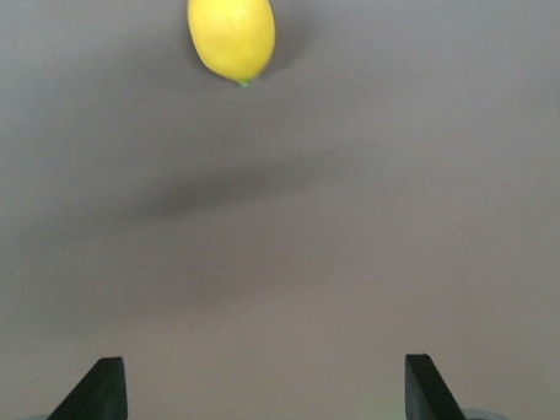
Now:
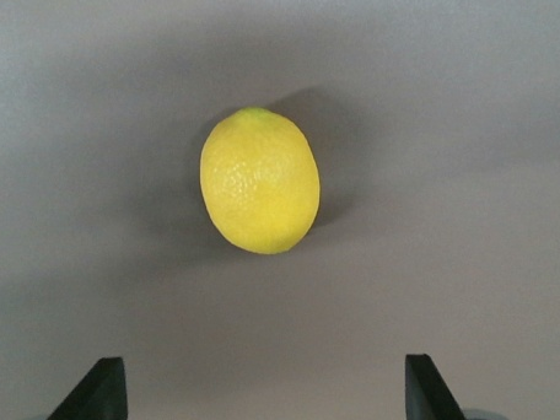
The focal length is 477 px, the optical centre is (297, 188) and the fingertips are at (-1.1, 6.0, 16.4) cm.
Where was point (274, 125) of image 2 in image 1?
out of view
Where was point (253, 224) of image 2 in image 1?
[227, 47]
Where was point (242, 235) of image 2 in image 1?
[219, 56]
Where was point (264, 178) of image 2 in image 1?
[234, 9]
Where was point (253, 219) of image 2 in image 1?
[227, 43]
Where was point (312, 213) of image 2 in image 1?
[270, 43]
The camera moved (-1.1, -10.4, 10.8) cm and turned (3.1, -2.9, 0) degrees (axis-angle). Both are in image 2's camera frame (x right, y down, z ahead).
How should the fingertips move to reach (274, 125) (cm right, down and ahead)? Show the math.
In image 1: out of view, so can't triangulate
Estimated depth ≈ 24.7 cm
Right of the camera = (x - centre x) * depth / focal length = (274 - 297) * 24.7 / 477 = -1.2 cm
Down from the camera = (y - centre y) * depth / focal length = (125 - 188) * 24.7 / 477 = -3.3 cm
Offset = (right, down, depth) - fingertips = (-1.2, -3.3, 24.7) - (-1.1, 6.0, 16.4) = (-0.1, -9.3, 8.3) cm
If I closed now, would that point be between the fingertips? no
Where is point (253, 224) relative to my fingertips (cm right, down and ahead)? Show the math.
In image 1: (227, 47)
Lens distortion: small
With the camera's turn undone = (227, 47) rotated by (-3.1, 2.9, 0) degrees = (252, 75)
Parallax in y = 75 - 224 = -149 px
Pixels from centre = 75 - 188 = -113 px
Depth = (focal length * move down - pixels from centre * move ahead) / parallax = (477 * (-10.4) - (-113) * 10.8) / (-149) = (-4960.8 - (-1220.4)) / (-149) = -3740.4 / (-149) = 25.1 cm
Right of the camera = (x - centre x) * depth / focal length = (253 - 297) * 25.1 / 477 = -2.3 cm
Down from the camera = (y - centre y) * depth / focal length = (224 - 188) * 25.1 / 477 = 1.9 cm
Offset = (right, down, depth) - fingertips = (-2.3, 1.9, 25.1) - (-1.1, 6.0, 16.4) = (-1.2, -4.1, 8.7) cm
If I closed now, would that point be between the fingertips? no
